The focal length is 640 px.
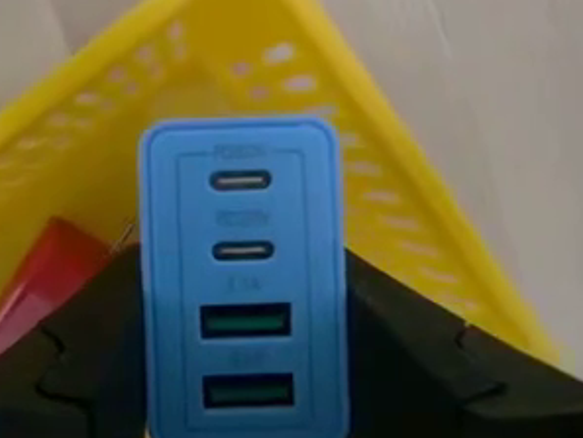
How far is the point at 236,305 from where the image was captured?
87 mm

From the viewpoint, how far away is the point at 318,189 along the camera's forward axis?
0.288ft

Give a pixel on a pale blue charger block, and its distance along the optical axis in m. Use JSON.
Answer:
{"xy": [242, 287], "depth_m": 0.087}

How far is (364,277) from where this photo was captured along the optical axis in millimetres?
94

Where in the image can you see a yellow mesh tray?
(46, 169)

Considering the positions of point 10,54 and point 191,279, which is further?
point 10,54

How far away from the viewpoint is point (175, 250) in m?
0.085

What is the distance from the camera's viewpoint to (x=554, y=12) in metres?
0.177

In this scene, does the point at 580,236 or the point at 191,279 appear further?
the point at 580,236

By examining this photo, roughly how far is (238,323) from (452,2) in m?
0.119

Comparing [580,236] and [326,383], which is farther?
[580,236]

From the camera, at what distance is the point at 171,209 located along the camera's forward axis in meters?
0.085

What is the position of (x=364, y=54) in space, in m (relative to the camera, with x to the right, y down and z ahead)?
(0.018, -0.043, 0.168)

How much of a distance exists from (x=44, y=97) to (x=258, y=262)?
0.045 metres

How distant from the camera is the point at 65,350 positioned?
6.6 centimetres

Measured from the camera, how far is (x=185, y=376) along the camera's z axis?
0.284 ft

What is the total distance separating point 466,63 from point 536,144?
0.098 feet

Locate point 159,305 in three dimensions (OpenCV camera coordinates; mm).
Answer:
(-18, 12, 85)

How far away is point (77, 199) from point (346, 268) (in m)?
0.084
